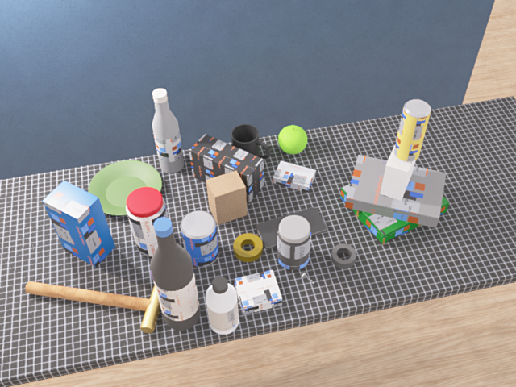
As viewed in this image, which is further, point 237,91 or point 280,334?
point 280,334

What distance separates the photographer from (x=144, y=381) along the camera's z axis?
6.684 feet

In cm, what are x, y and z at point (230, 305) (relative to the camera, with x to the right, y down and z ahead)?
(-5.2, 21.0, 114.2)

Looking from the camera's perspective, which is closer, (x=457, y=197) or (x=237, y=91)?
(x=457, y=197)

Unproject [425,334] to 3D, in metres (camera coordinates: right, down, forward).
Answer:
(0.589, 0.496, 2.135)

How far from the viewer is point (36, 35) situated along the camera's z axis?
1.477 metres

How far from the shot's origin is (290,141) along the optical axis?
4.886 ft

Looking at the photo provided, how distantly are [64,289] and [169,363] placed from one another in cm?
91.1

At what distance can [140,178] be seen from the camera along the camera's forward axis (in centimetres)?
148.6

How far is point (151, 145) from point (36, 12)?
527mm

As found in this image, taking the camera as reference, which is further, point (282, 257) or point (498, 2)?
point (498, 2)

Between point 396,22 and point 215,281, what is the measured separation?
963 mm

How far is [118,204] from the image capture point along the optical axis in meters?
1.434

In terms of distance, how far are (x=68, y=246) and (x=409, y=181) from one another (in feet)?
2.538

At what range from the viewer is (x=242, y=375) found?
2.047 metres

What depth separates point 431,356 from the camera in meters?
2.080

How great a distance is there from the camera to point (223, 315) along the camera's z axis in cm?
115.7
